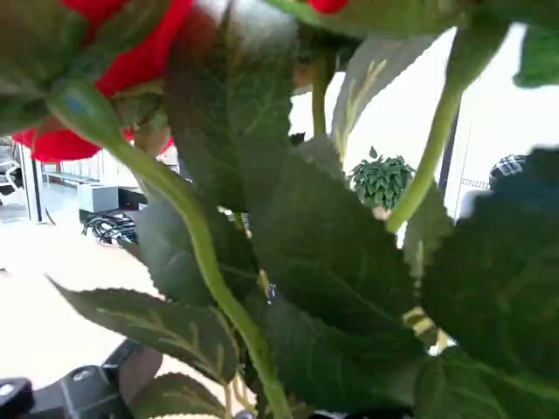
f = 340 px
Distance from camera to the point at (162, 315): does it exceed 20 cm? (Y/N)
N
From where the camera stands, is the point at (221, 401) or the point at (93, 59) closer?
The point at (93, 59)
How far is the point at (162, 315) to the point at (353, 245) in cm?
5.8 cm
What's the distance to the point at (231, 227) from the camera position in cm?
9.0 cm
